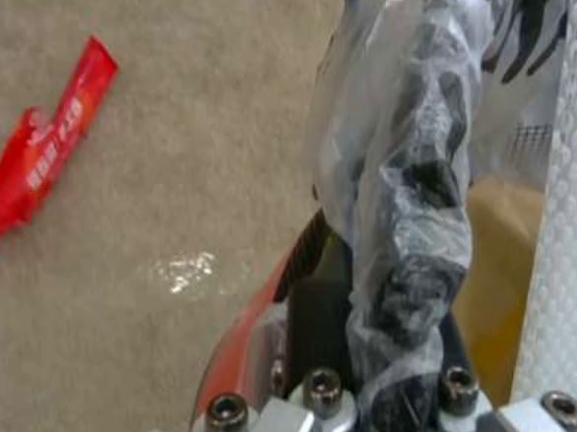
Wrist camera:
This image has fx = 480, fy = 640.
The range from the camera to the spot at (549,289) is 11.9cm.
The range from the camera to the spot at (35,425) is 42.8cm.
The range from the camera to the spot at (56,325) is 46.6cm.
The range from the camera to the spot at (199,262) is 54.8cm.
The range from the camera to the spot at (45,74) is 56.3cm.
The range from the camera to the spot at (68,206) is 51.5cm.
